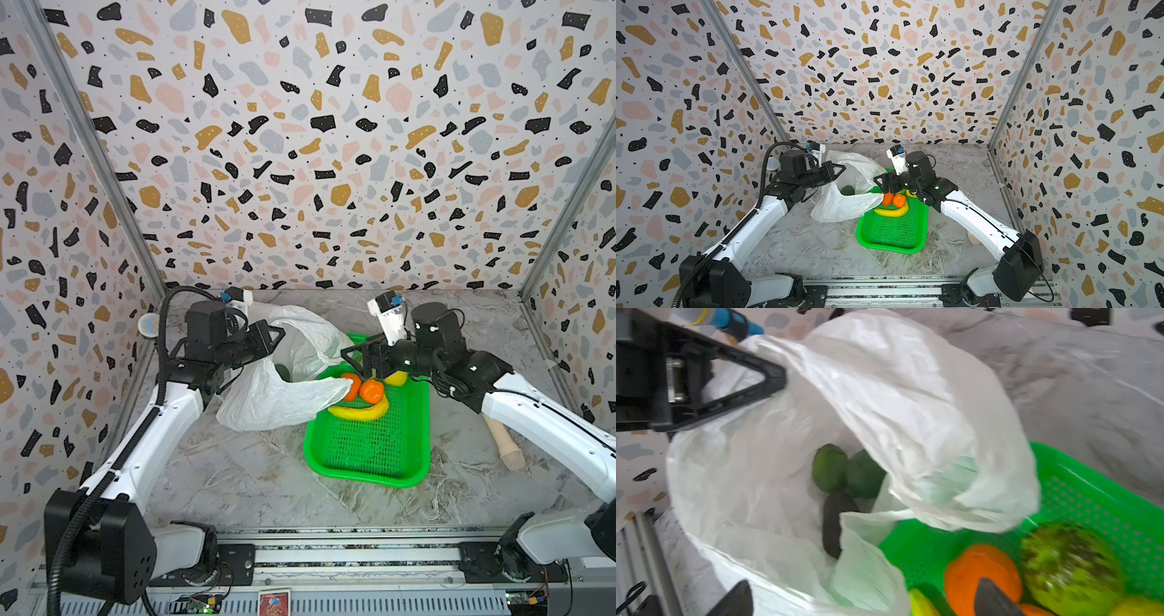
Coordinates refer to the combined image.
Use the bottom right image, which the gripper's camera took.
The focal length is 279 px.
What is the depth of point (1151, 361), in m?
0.37
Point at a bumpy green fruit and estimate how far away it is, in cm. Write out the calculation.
Position in the image: (1071, 572)
Endpoints: (1040, 604), (1101, 535)
Apparent size = sqrt((1101 - 1040)**2 + (604 - 535)**2) = 92 px
Real size ~ 7.6 cm
Distance = focal length * real size / apparent size = 279 * 7.6 / 92 = 23.0 cm
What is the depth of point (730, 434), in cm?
22.7
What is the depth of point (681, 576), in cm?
47.8
